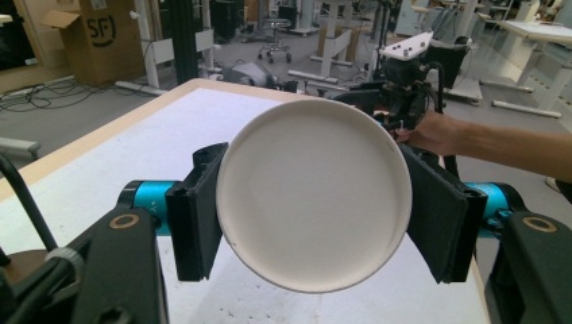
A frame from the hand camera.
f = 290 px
Is the white paper cup at pixel x=313, y=196 further back in the scene than the spot at x=77, y=91? (yes/no)
No.
From the camera, how far is the spot at x=362, y=224 (meters)? Digits only.
0.086
Checking: how far is the spot at x=316, y=14 from my camera right now (meters)? Digits only.
4.728
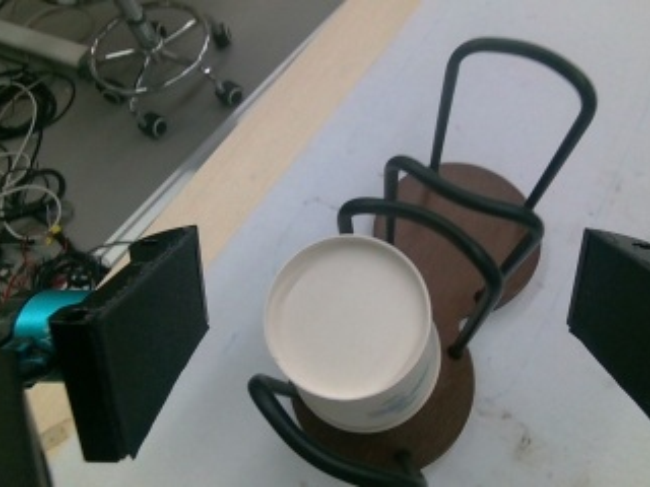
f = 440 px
Is the top cup at pixel x=350, y=317 further back in the scene than the spot at x=155, y=94? (yes/no)
No.
From the camera, how far is the spot at x=563, y=82 (meters)? Digits only.
0.333
Checking: how far is the spot at x=445, y=289 from my camera right now (meters)? Digits only.
0.269
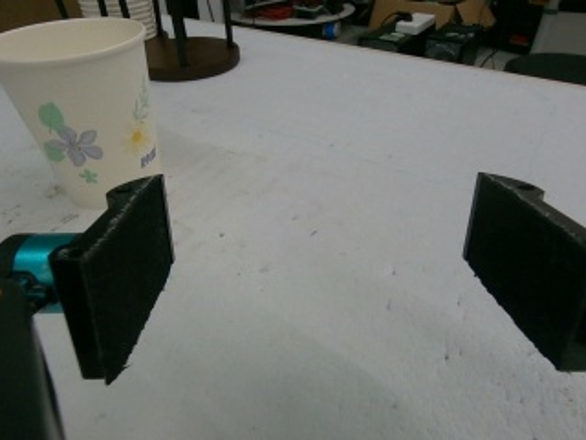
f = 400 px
Is the spot at x=392, y=55 further back in the scene than the spot at x=352, y=318? (yes/no)
Yes.
From the camera, how far is the cup at pixel x=81, y=103 (meters)? Digits only.
0.171
Checking: how far is the spot at x=495, y=369 from my camera right now (meters)? Digits only.
0.137
